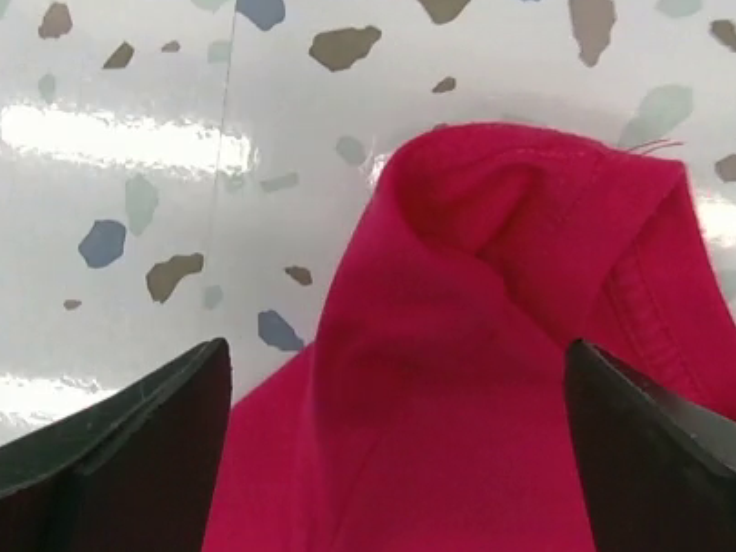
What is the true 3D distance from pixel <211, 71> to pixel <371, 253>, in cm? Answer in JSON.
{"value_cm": 7}
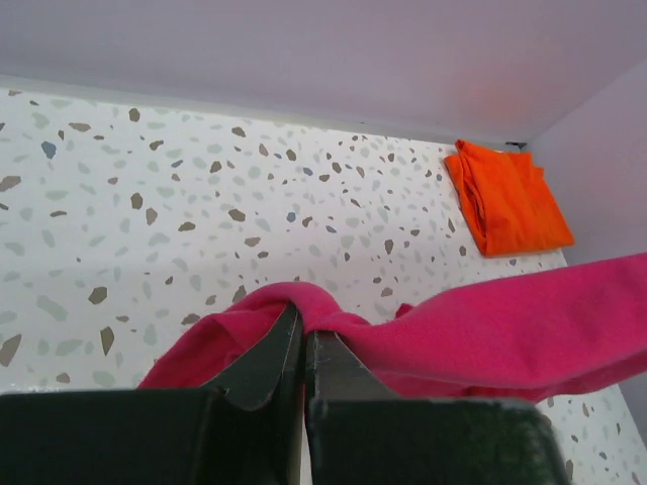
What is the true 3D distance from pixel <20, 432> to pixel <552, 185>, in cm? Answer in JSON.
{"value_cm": 93}
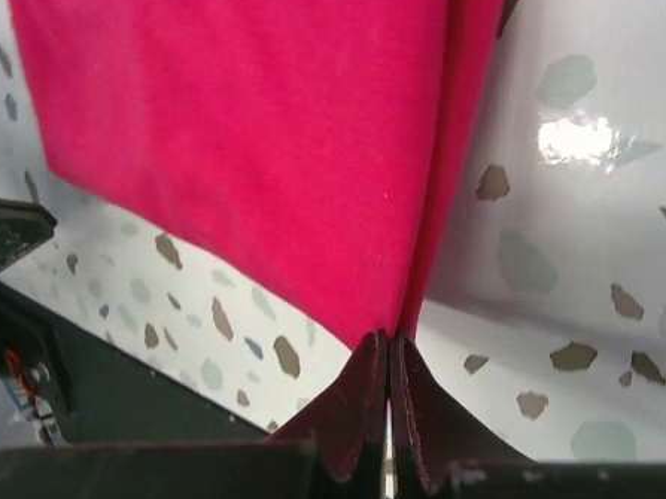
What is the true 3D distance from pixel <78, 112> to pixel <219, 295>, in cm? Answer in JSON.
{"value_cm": 10}
